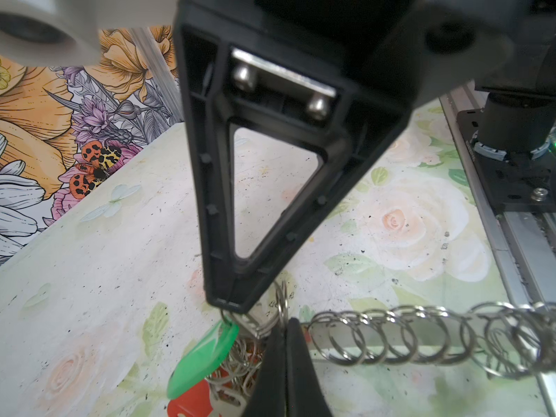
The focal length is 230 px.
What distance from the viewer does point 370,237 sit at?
0.253 m

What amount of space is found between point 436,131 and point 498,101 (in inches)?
4.61

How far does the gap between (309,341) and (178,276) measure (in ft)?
0.627

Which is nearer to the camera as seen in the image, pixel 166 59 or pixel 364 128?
pixel 364 128

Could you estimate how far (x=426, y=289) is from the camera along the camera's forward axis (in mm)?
201

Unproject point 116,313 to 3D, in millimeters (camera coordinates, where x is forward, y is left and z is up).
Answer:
(281, 186, -113)

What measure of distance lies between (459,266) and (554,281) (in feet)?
0.204

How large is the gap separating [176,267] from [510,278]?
34.3 centimetres

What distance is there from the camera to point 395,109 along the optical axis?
58 millimetres

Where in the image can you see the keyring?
(324, 334)

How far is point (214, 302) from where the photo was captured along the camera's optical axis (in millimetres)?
79

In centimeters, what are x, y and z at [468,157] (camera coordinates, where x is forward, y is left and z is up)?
(28.9, -24.4, 6.1)

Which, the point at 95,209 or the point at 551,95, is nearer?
the point at 551,95

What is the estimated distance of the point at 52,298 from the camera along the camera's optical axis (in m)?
0.331

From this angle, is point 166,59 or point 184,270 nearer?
point 184,270

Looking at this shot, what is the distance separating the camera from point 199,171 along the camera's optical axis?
0.227 feet

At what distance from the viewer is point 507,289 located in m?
0.185

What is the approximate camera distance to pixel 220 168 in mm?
70
